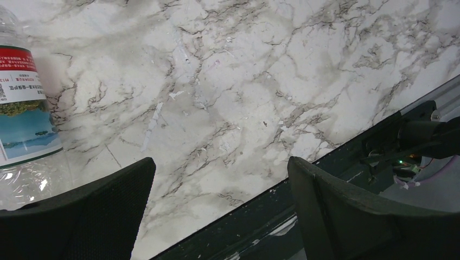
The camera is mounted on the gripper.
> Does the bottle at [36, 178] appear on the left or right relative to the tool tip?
left
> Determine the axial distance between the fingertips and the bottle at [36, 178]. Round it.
Estimated 3 centimeters.
